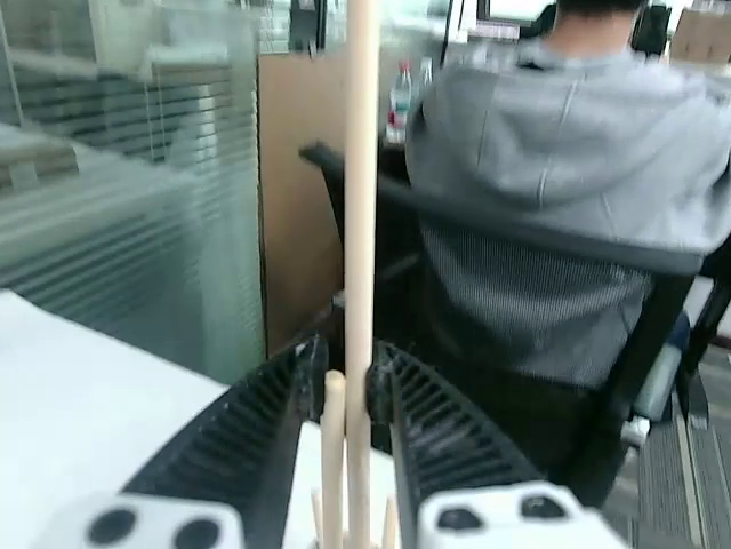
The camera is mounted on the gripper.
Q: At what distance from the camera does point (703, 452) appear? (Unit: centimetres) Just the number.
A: 145.1
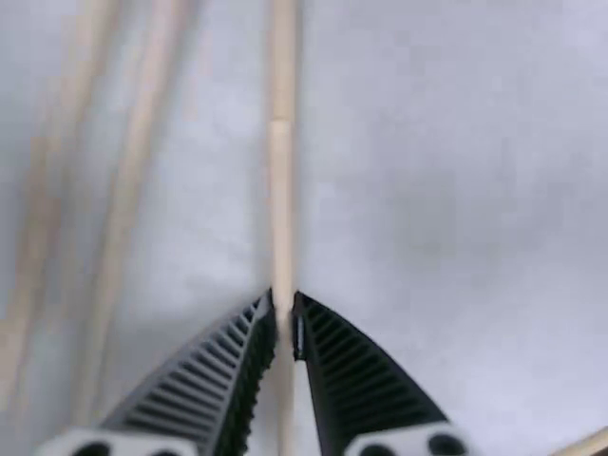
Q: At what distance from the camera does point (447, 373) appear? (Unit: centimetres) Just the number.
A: 15.7
